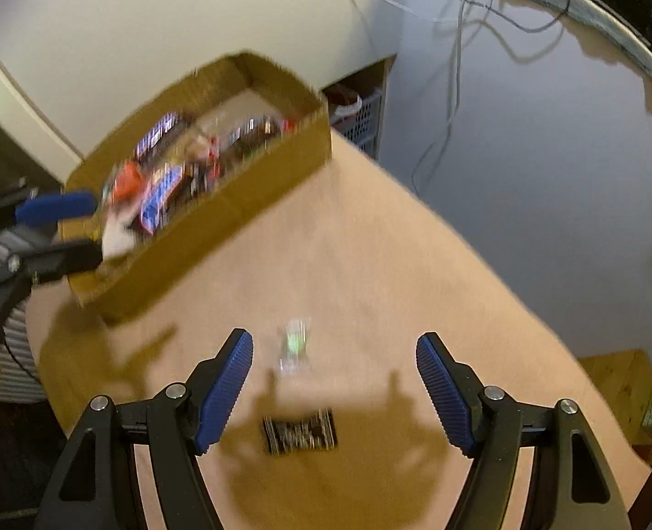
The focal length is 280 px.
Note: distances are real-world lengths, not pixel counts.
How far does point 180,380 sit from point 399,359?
174 mm

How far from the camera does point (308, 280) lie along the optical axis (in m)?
0.21

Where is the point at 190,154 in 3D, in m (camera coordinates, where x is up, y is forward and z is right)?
(0.118, 0.264, -0.146)

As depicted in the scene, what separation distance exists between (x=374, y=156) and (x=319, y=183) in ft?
2.36

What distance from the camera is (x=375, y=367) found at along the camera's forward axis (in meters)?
0.19

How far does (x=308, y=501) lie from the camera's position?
16.0 cm

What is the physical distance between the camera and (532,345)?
0.18 m

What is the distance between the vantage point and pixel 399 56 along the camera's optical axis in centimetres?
50.6

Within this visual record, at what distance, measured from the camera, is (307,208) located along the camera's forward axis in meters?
0.23

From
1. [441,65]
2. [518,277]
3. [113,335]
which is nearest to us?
[113,335]

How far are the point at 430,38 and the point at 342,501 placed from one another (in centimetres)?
71.1

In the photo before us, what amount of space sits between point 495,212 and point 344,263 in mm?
583

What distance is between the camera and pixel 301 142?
20.5cm

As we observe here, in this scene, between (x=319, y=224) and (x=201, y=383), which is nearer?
(x=201, y=383)

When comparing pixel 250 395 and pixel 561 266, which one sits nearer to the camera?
pixel 250 395

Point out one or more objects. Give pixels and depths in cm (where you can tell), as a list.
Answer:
- cardboard box [257, 187]: 21.3 cm
- wooden block [616, 375]
- small green wrapped candy [294, 346]: 19.9 cm
- tan table [377, 270]: 21.2 cm
- dark snack packet [300, 431]: 17.9 cm

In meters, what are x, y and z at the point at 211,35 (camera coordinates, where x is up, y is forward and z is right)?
(0.296, 0.253, -0.150)

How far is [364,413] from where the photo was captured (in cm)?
18.1
